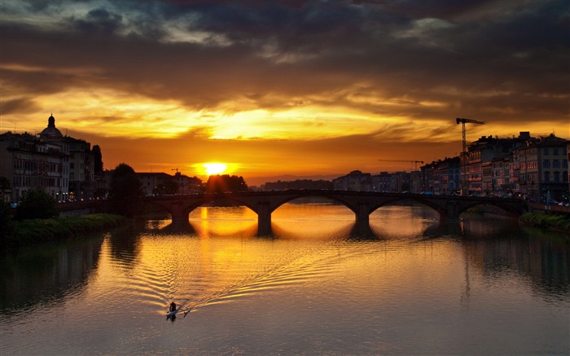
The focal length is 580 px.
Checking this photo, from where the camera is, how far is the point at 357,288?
151ft

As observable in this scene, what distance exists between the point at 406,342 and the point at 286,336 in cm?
687

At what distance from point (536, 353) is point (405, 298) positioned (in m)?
12.8

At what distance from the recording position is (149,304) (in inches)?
1599

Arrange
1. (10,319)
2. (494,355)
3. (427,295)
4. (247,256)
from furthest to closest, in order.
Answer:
(247,256), (427,295), (10,319), (494,355)

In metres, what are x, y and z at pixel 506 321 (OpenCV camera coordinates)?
(14.09, 9.13, 36.69)

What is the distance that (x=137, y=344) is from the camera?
3198 centimetres

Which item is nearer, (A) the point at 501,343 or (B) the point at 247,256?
(A) the point at 501,343

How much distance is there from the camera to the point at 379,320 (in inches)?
1441

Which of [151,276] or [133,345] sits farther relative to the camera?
[151,276]

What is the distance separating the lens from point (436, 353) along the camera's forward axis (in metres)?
30.6

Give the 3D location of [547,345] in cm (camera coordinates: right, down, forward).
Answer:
(1457, 926, 3195)

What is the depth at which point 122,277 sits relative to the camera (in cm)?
5100

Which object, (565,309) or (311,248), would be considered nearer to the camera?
(565,309)

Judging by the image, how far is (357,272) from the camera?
53.6 meters

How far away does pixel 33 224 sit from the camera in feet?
233

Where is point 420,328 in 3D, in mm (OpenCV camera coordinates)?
(8220, 9133, 34906)

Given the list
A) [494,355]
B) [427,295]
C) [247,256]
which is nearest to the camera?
[494,355]

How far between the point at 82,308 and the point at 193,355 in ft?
42.6

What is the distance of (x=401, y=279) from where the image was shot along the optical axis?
5047 centimetres

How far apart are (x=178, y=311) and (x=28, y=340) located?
921cm

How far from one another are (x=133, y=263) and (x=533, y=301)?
124ft

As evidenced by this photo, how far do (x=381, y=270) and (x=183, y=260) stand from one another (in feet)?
68.6
